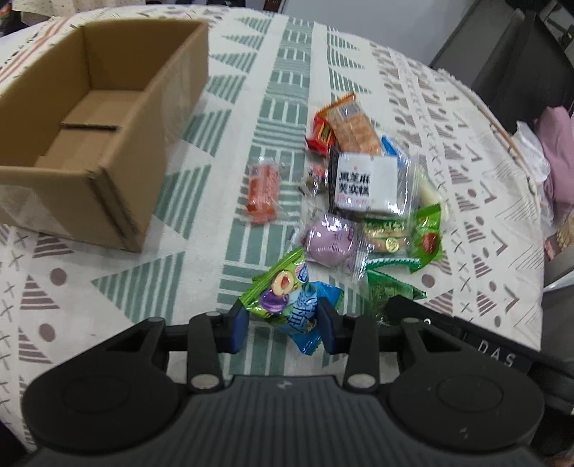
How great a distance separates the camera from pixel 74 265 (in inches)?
6.34

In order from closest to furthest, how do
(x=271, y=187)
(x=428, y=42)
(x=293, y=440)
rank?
(x=293, y=440), (x=271, y=187), (x=428, y=42)

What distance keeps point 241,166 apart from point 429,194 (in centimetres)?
19.3

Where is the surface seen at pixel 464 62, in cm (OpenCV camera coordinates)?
(94.3, -91.9, 91.4)

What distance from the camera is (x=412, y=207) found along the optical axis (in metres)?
0.209

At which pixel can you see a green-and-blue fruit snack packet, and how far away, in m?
(287, 301), 0.138 m

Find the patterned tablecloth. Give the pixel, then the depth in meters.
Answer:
(108, 287), 0.164 meters

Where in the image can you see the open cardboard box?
(136, 115)

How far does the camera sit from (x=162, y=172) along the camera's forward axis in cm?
17.3

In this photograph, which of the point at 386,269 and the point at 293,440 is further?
the point at 386,269

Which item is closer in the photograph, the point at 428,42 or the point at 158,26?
the point at 158,26

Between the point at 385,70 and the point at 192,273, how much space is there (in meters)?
0.473

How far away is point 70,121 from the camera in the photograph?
19.4 cm

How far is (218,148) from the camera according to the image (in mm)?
235

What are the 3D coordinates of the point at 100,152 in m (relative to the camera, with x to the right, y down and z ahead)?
(-0.170, -0.080, 0.195)

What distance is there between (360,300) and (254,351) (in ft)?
0.306

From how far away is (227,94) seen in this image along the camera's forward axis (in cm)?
27.2

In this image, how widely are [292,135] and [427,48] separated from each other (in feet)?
5.120

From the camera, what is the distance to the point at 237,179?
22.6 cm

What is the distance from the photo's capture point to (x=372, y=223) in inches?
8.66
